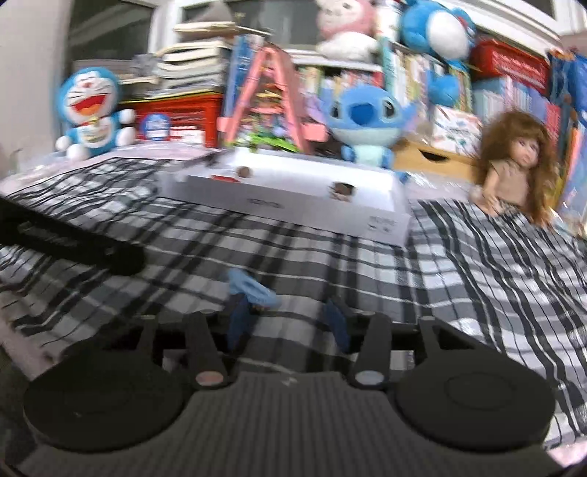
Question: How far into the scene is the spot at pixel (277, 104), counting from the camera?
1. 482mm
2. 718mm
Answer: 1. 482mm

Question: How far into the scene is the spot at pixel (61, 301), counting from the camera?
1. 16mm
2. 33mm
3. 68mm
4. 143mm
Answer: 4. 143mm

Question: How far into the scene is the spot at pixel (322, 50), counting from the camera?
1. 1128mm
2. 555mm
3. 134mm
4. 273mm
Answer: 2. 555mm

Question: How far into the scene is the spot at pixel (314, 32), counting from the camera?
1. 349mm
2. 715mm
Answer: 2. 715mm

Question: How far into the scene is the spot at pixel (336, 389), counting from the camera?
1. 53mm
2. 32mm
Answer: 1. 53mm

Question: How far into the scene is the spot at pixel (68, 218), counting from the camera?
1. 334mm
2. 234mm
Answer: 2. 234mm

